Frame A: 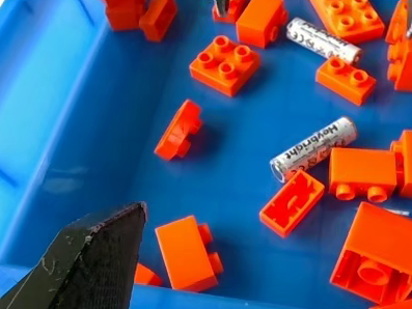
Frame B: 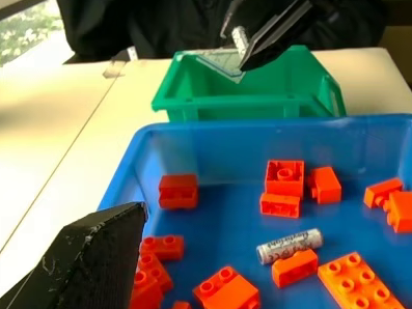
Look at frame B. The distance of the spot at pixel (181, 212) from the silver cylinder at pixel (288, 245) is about 9.9 centimetres.
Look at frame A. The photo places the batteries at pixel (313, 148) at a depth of 19.5 centimetres.
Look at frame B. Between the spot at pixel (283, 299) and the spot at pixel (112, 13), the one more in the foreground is the spot at pixel (283, 299).
